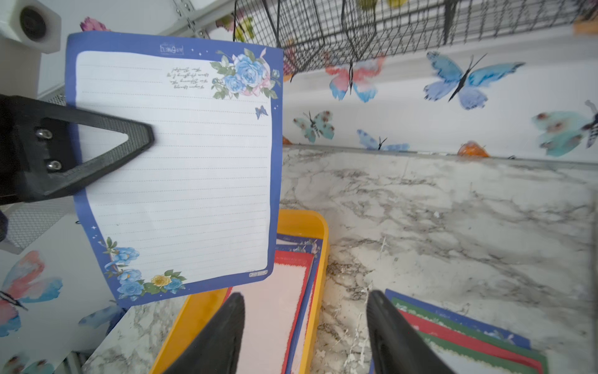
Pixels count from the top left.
Prompt: Estimate the distance from the camera to the surface at column 511, row 68. (in centimeters) Round it.
Response: 34 cm

Prompt: Distance, the surface at column 540, row 202 to the surface at column 511, row 68, in centimeters? Round it.
Response: 21 cm

Prompt: The surface at column 141, row 216 closer than the surface at column 315, row 244?
Response: Yes

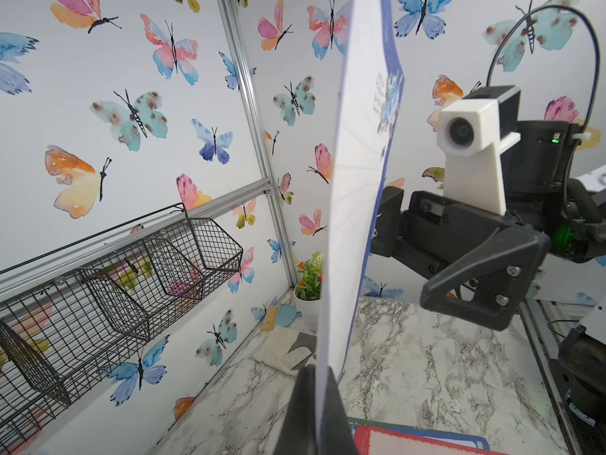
Prompt: Estimate the distance from the camera to the surface at column 163, row 239. (in centimeters) Round it.
Response: 53 cm

Prompt: Distance, the surface at column 451, row 120 to the surface at column 163, row 239, in centimeters? Round it.
Response: 54 cm

Prompt: The surface at column 206, row 203 closer than the surface at column 451, row 120?
Response: No

